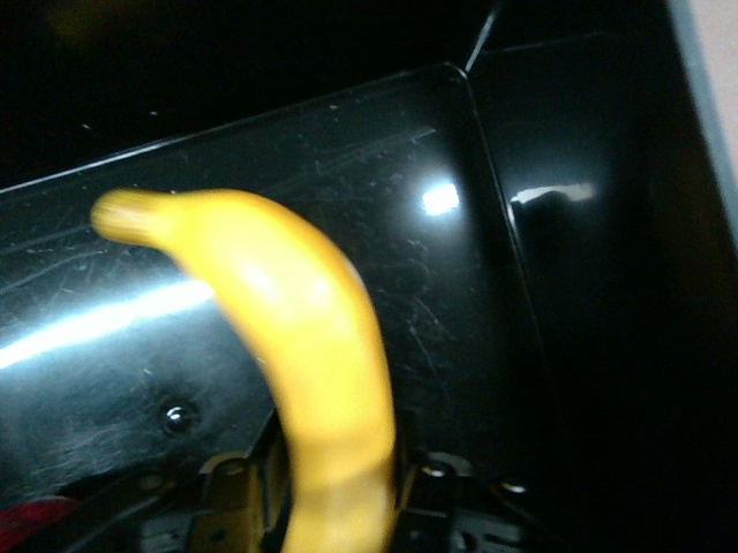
Q: How far apart, point to point, are the surface at (354, 384) and the surface at (391, 239)?
A: 419mm
B: 128mm
C: 71mm
D: 232mm
A: C: 71mm
Q: How far apart, point to point, are the surface at (528, 243) and the surface at (528, 183)?
A: 11mm
B: 24mm
C: 51mm
A: B: 24mm
Q: How far apart, point to point, are the surface at (565, 74) and the surface at (84, 378)?
A: 201mm
B: 127mm
A: A: 201mm
Q: What's the distance from my viewpoint to the surface at (499, 272)?
A: 362mm
B: 176mm
A: B: 176mm
Q: what is the distance from camera to the surface at (528, 243) minus the distance to the surface at (565, 74)
A: 49mm
B: 24mm
A: A: 49mm
